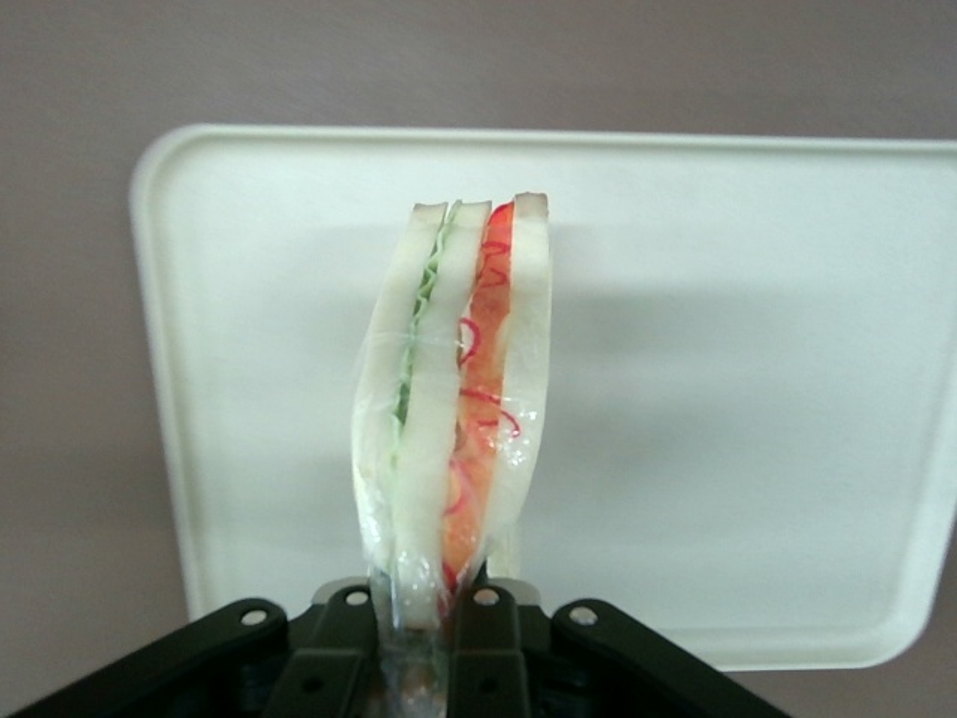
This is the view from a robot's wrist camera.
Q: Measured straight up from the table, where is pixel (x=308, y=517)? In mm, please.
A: 0 mm
